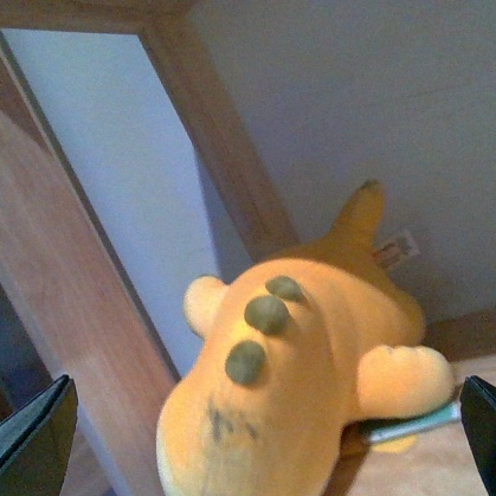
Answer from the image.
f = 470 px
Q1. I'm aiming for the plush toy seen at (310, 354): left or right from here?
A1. Right.

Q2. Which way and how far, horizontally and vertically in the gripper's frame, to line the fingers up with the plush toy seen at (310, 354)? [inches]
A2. Right: 1.4in and down: 3.2in.

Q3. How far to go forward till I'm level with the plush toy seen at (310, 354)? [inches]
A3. 4.7in.

